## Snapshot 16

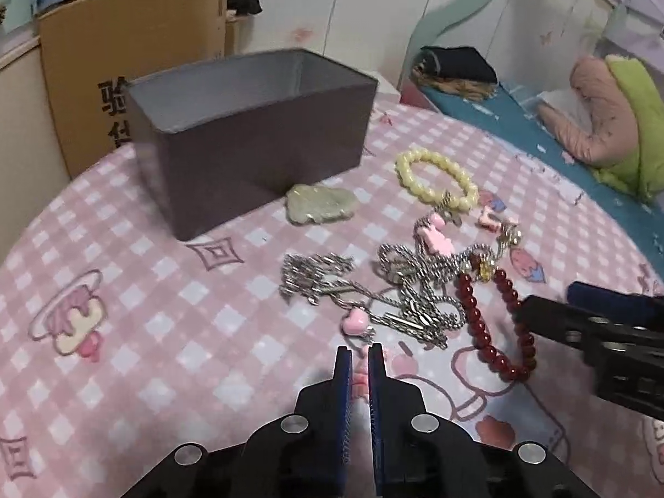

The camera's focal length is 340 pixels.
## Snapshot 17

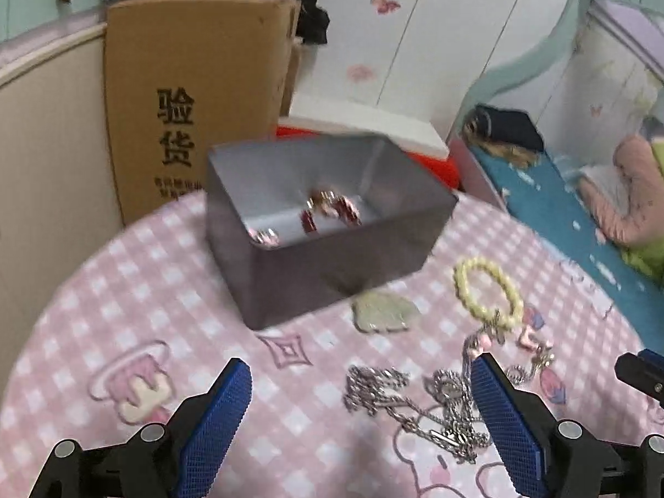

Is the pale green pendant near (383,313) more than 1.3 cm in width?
Yes.

